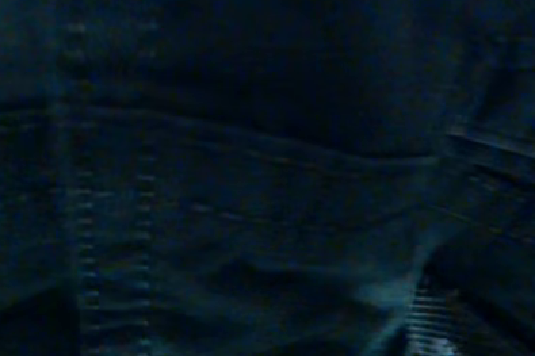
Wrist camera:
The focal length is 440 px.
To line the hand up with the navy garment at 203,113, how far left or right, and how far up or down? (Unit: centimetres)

left 0.4 centimetres and up 4.0 centimetres

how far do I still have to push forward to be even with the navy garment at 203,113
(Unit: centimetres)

0.8 centimetres

